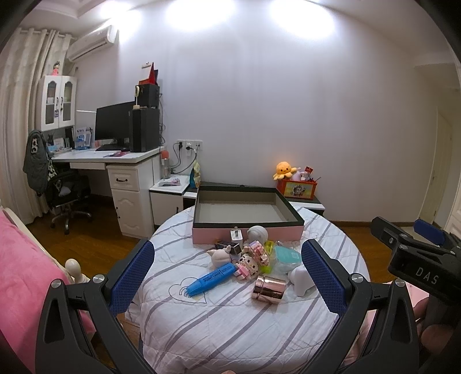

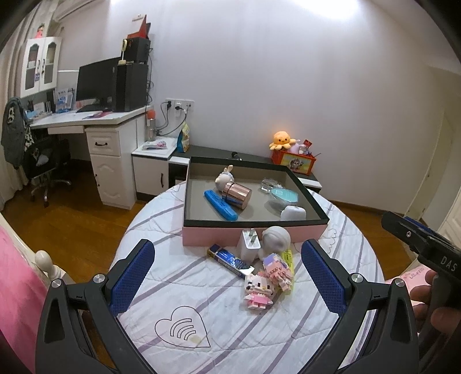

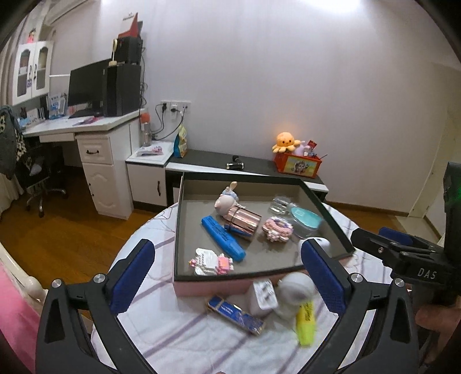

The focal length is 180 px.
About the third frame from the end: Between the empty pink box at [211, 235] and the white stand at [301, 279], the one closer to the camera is the white stand.
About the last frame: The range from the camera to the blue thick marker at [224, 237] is 27.5 centimetres.
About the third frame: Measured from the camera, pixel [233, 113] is 125.7 centimetres away.
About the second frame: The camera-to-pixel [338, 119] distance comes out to 128.9 centimetres.
